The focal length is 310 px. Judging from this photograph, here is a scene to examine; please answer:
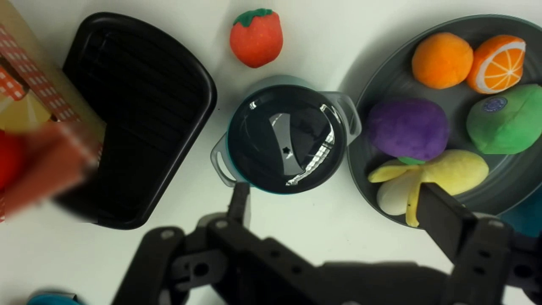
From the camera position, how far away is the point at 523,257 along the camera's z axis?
0.11 m

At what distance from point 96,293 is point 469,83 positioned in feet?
1.92

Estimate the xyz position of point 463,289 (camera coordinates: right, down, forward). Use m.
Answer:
(0.046, 0.033, 0.075)

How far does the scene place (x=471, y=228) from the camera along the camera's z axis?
4.60 inches

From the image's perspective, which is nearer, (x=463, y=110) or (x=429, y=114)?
(x=429, y=114)

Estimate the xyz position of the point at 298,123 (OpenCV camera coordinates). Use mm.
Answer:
(23, -27, 281)

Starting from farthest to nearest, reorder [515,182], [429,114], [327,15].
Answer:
[515,182]
[327,15]
[429,114]

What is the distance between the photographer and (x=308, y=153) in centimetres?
29.2

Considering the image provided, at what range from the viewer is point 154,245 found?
0.10 metres

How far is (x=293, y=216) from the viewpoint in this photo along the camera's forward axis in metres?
0.43

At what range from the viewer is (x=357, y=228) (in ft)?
1.45

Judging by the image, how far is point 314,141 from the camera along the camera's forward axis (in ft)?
0.94

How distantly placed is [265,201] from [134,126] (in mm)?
191

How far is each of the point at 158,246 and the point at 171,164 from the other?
282 millimetres

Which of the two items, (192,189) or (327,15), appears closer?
(327,15)

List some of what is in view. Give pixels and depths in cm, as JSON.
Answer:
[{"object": "black tray", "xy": [203, 110], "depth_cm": 34.3}, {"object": "lid", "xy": [264, 144], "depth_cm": 29.1}, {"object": "strawberry", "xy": [256, 40], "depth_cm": 29.8}]

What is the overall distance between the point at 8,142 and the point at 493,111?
1.612 feet

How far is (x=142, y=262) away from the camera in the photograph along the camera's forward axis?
0.313ft
